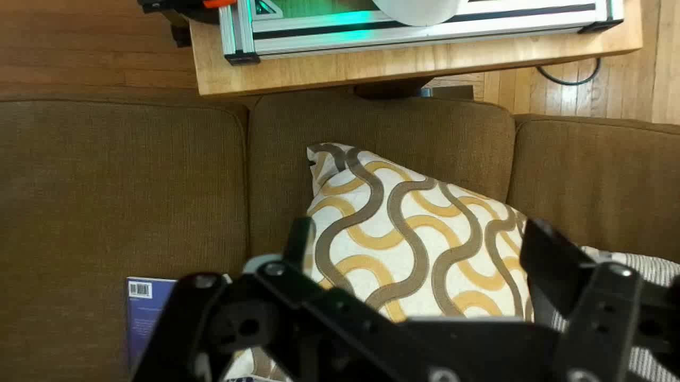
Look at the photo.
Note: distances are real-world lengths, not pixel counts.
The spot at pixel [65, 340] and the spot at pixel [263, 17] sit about seventy-five centimetres from each other.
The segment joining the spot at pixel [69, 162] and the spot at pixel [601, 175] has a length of one hundred four centimetres.
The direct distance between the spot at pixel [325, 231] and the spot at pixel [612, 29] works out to forty-five centimetres.
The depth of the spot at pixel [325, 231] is fifty-eight centimetres.
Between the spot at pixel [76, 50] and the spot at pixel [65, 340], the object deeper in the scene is the spot at pixel [76, 50].
